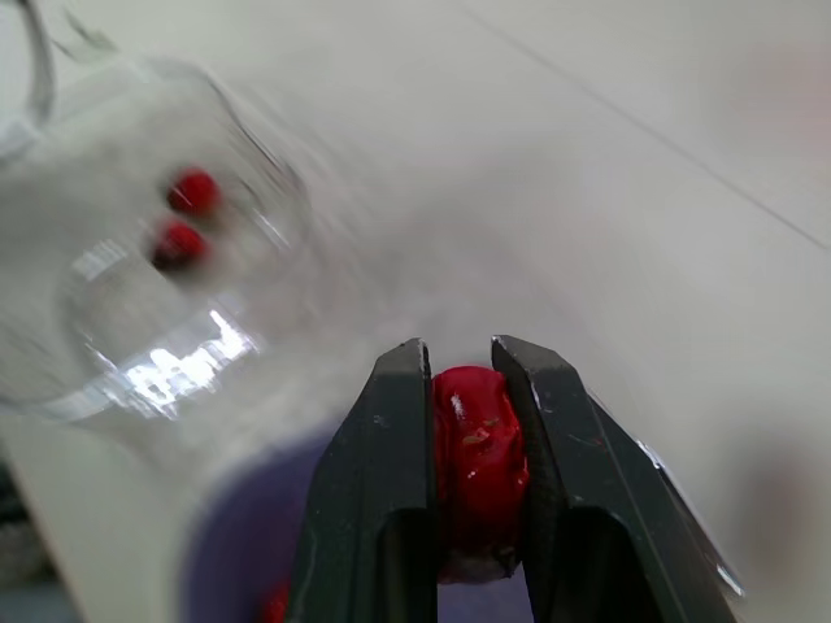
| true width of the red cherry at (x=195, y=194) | 2.7cm |
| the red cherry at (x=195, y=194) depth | 28.9cm |
